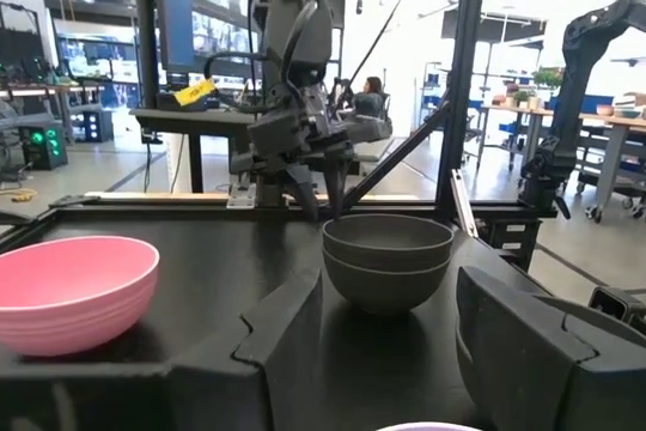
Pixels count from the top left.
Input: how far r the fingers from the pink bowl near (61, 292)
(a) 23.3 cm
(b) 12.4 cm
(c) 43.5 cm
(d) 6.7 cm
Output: (c)
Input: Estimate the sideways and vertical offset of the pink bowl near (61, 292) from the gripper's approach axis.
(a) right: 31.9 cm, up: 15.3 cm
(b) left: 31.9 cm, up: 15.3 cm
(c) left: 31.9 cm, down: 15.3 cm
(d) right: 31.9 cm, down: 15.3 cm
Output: (c)
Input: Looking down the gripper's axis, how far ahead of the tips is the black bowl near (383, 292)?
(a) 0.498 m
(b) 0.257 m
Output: (b)
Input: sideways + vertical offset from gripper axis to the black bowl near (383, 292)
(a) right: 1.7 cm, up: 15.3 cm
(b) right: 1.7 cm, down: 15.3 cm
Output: (b)
